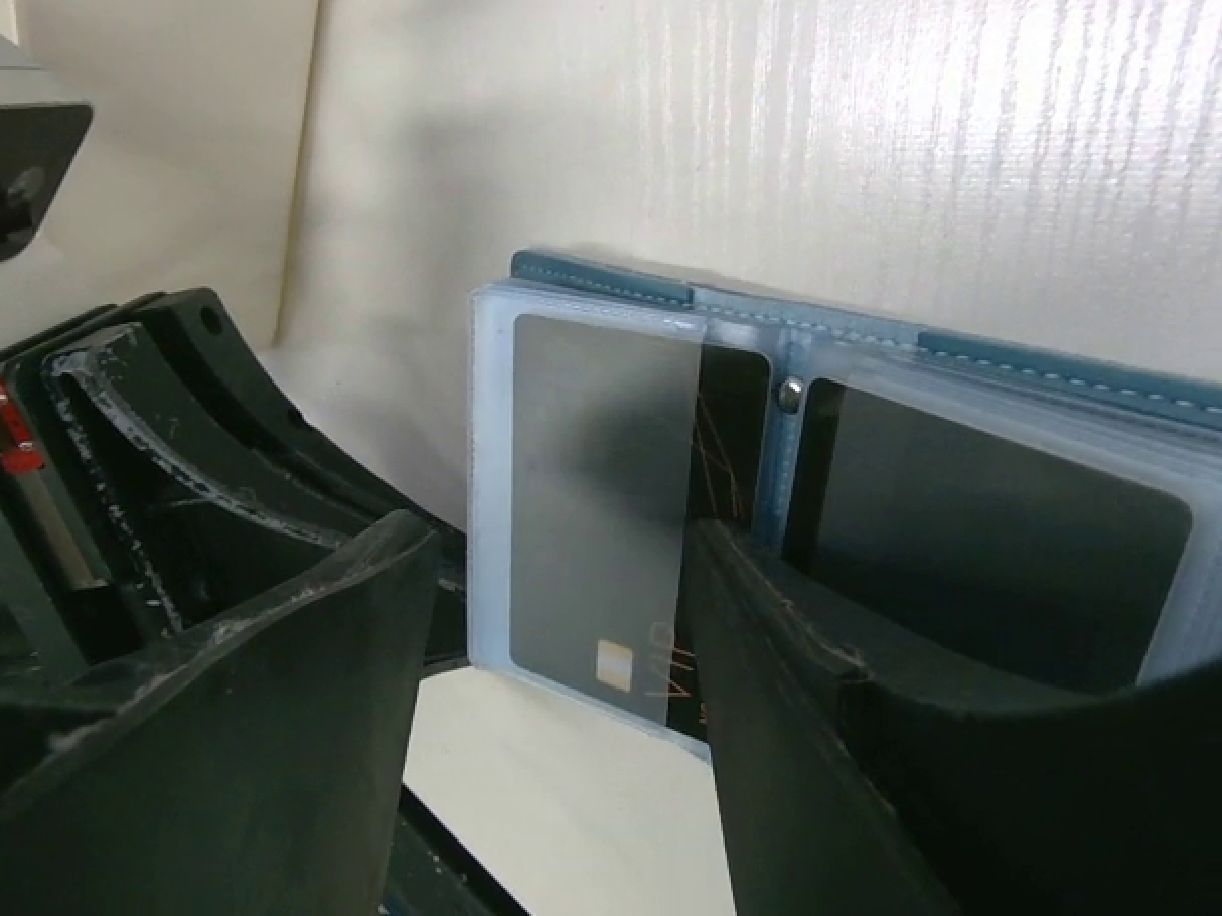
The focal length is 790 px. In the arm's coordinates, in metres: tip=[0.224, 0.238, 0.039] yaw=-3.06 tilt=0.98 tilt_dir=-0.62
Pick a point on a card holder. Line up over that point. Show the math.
Card holder: pixel (1009, 498)
Spot straight below the gripper: (616, 509)
Offset right in the image: about 0.069 m
Offset up in the image: about 0.022 m
Image right, in the arm's axes = (cos(yaw), sin(yaw)) = (cos(-3.06), sin(-3.06)) = (-0.997, -0.082)
Image up, in the arm's axes = (-sin(yaw), cos(yaw)) = (0.082, -0.997)
Move = offset right * image right + offset up * image up = 0.069 * (-0.997, -0.082) + 0.022 * (0.082, -0.997) = (-0.067, -0.028) m
New position = tip + move = (0.224, 0.238) + (-0.067, -0.028) = (0.157, 0.210) m
Length of the move = sqrt((-0.067)^2 + (-0.028)^2) = 0.073 m
Lined up already (within 0.02 m)? 0.073 >= 0.02, so no
